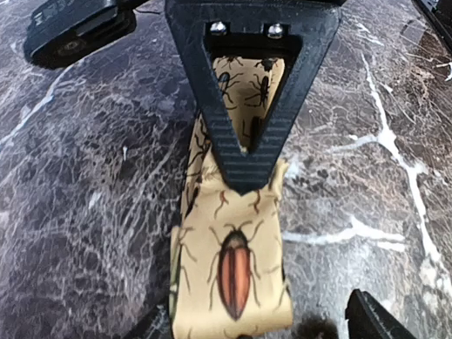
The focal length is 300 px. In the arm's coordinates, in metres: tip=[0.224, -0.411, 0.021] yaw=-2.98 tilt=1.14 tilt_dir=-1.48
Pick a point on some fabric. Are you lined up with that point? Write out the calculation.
Fabric: at (229, 288)
Going straight down, the gripper lands at: (267, 310)
Offset right in the picture: about -0.013 m
Offset up in the picture: about 0.005 m
Picture right, in the arm's axes = (cos(yaw), sin(yaw)) = (cos(-2.98), sin(-2.98)) = (-0.987, -0.161)
Picture up, in the arm's axes = (-sin(yaw), cos(yaw)) = (0.161, -0.987)
Move = offset right * picture right + offset up * picture up = -0.013 * (-0.987, -0.161) + 0.005 * (0.161, -0.987) = (0.014, -0.003) m
New position = tip + move = (0.224, -0.411) + (0.014, -0.003) = (0.238, -0.414) m
Length of the move = sqrt(0.014^2 + (-0.003)^2) = 0.014 m
Lined up (within 0.02 m)? 0.014 < 0.02, so yes
